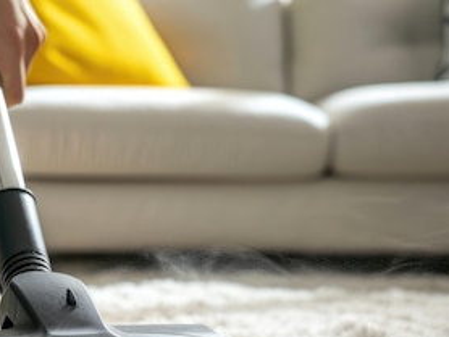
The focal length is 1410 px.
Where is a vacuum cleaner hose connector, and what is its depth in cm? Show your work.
Location: (15, 234)
Endpoints: (7, 191), (21, 273)
Size in pixels = √((21 − 7)² + (273 − 191)²) = 83 px
Actual size ≈ 7.8 cm
Depth = focal length × actual size ÷ size in pixels = 1410 × 7.8 ÷ 83 = 132.5 cm
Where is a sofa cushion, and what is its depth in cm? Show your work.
Location: (167, 133)
Endpoints: (15, 129), (325, 139)
Size in pixels = √((325 − 15)² + (139 − 129)²) = 310 px
Actual size ≈ 51.2 cm
Depth = focal length × actual size ÷ size in pixels = 1410 × 51.2 ÷ 310 = 232.9 cm
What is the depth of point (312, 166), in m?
2.375
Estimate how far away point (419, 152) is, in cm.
232.8
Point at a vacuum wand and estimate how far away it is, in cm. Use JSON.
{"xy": [41, 297], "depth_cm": 122.5}
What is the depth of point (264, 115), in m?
2.351
